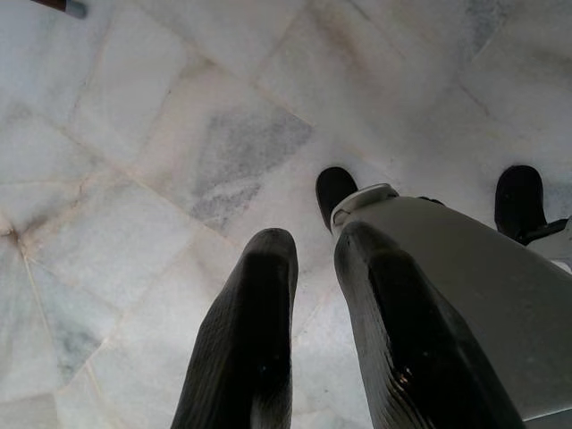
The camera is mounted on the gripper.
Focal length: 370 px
- Depth reading at the floor @ (134, 179)? Report lengths in centimeters. Just the number.
= 68
- Distance of the point at (172, 352) from the lens? Report lengths in centimeters. Just the number.
= 70
- What distance separates the point at (154, 222) from the camera? Report lengths in centimeters. Just the number.
= 68
- Length of the straight line joining the floor @ (134, 179) and the point at (154, 222)? Report lengths in centimeters. Just the number.
= 9
